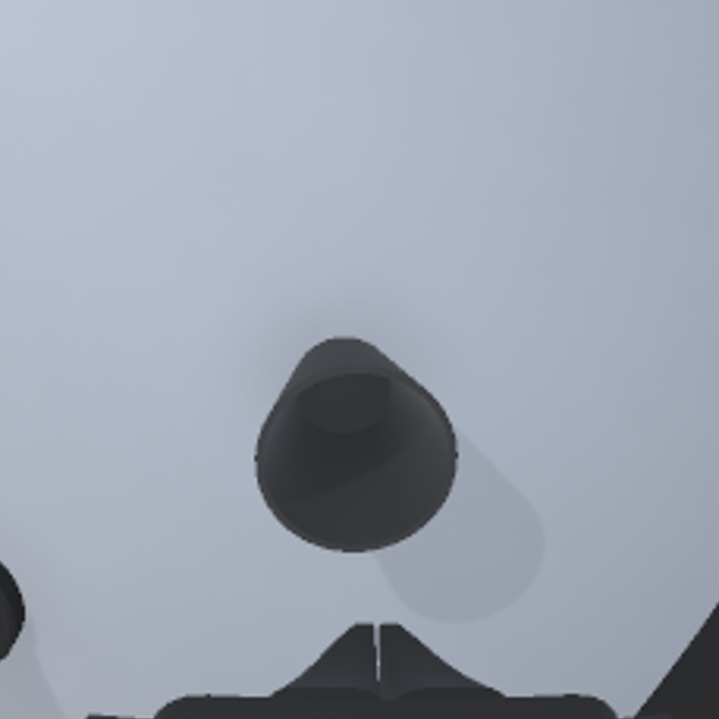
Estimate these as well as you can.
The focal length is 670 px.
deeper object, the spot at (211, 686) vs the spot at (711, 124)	The spot at (211, 686).
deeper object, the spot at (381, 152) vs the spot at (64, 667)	The spot at (64, 667).
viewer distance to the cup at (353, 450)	12.6 in.
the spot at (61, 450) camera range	13.0 in.
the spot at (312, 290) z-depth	12.7 in.
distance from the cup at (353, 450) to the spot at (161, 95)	7.7 in.
